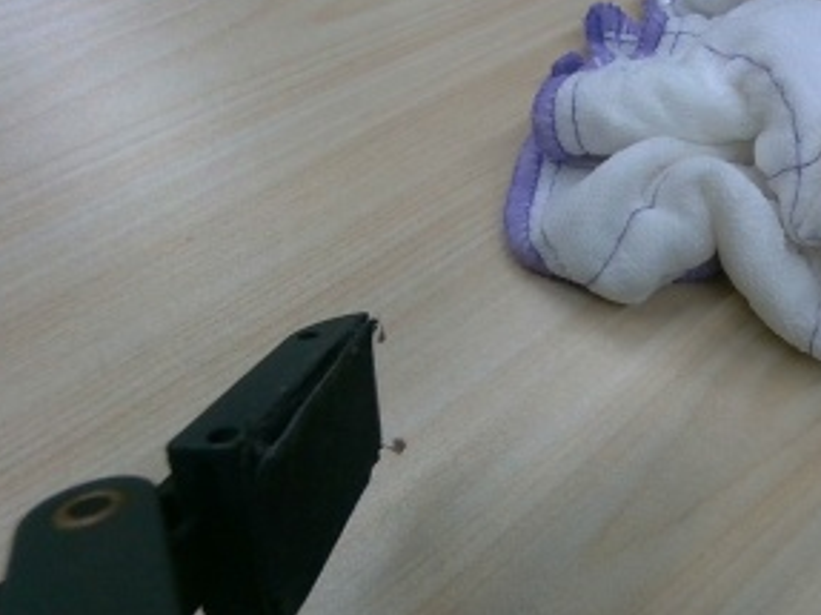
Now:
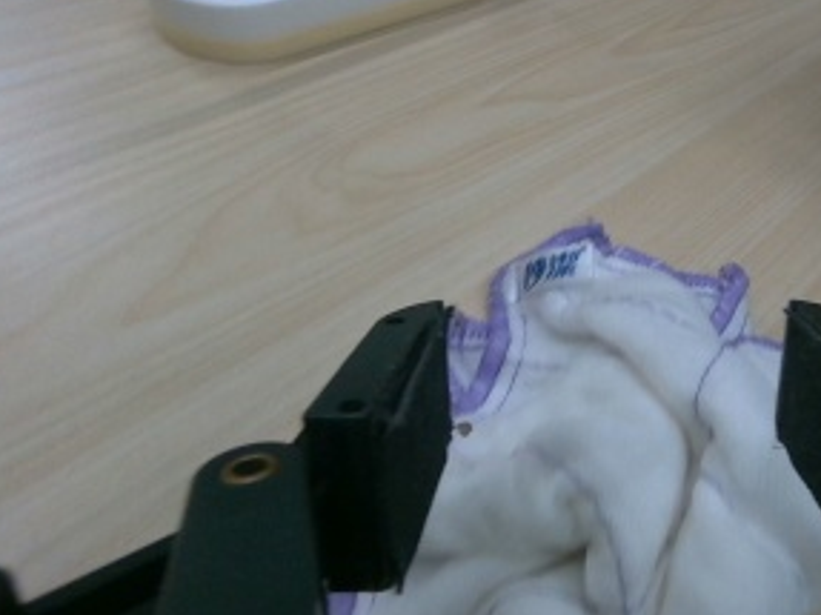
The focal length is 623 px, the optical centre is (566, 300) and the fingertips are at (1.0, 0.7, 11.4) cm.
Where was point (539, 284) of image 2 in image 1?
out of view
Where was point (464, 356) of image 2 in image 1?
[622, 47]
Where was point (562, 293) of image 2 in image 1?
out of view
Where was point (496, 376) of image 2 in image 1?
[655, 47]
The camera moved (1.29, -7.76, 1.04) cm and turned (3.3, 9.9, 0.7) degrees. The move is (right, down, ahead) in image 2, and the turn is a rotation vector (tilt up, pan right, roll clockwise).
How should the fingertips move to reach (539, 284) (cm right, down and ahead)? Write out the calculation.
Match in image 1: out of view, so can't triangulate
Estimated depth ≈ 19.2 cm
Right of the camera = (x − centre x) × depth ÷ focal length = (539 − 566) × 19.2 ÷ 623 = -0.8 cm
Down from the camera = (y − centre y) × depth ÷ focal length = (284 − 300) × 19.2 ÷ 623 = -0.5 cm
From the fingertips = (right, down, depth) − fingertips = (-0.8, -0.5, 19.2) − (1.0, 0.7, 11.4) = (-1.8, -1.2, 7.8) cm
Between the fingers? no
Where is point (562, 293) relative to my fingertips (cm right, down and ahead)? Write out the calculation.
Match in image 1: out of view, so can't triangulate
Estimated depth ≈ 18.6 cm
Right of the camera = (x − centre x) × depth ÷ focal length = (562 − 566) × 18.6 ÷ 623 = -0.1 cm
Down from the camera = (y − centre y) × depth ÷ focal length = (293 − 300) × 18.6 ÷ 623 = -0.2 cm
From the fingertips = (right, down, depth) − fingertips = (-0.1, -0.2, 18.6) − (1.0, 0.7, 11.4) = (-1.1, -0.9, 7.2) cm
Between the fingers? no
